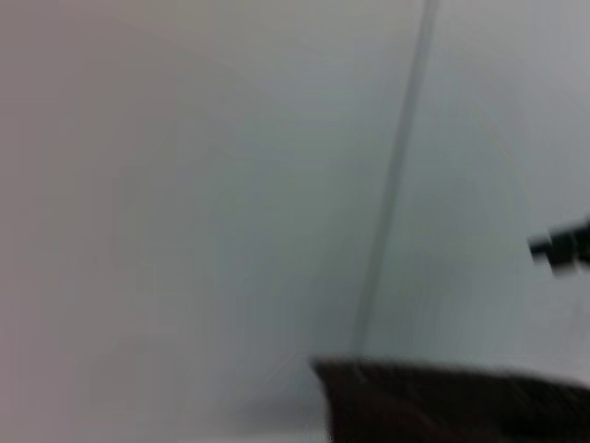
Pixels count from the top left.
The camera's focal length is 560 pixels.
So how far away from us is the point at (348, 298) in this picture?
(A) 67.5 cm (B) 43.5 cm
B
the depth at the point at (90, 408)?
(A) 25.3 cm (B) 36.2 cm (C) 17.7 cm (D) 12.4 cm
B
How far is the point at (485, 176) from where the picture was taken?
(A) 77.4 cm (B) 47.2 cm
B
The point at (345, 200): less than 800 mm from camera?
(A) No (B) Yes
B
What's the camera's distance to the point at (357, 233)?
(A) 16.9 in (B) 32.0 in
A
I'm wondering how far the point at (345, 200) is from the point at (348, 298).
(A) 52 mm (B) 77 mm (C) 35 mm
B
